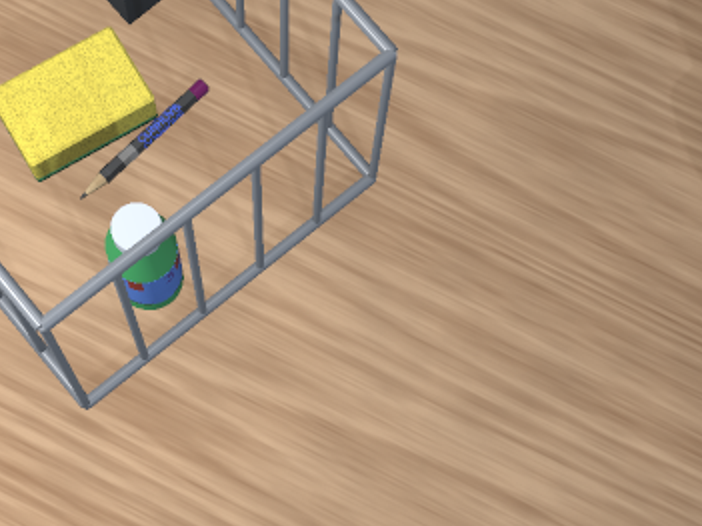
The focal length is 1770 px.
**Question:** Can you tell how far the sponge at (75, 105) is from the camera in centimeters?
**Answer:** 113.8 cm

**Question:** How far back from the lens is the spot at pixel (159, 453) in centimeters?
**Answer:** 111.7 cm

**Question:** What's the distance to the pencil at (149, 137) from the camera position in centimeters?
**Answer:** 116.2 cm

